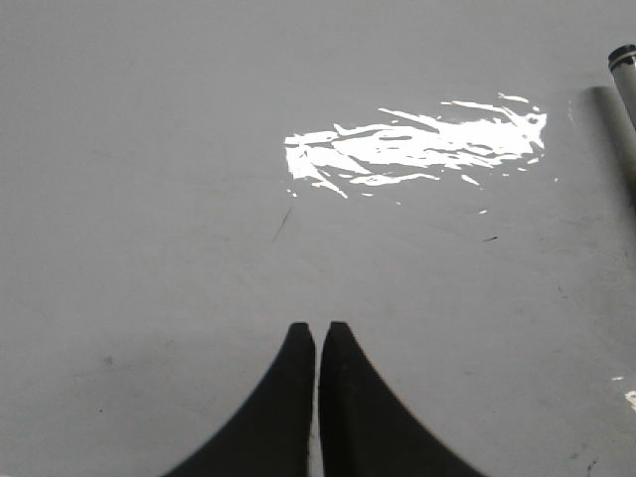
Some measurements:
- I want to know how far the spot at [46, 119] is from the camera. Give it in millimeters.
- Somewhere near 234 millimeters.
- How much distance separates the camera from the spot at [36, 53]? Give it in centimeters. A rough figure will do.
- About 25 centimeters.
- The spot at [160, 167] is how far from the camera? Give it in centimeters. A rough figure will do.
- Approximately 23 centimeters.
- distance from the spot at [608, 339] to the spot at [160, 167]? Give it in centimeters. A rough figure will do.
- They're about 21 centimeters apart.
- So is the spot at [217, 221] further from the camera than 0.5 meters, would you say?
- No.
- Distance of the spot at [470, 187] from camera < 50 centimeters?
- Yes.
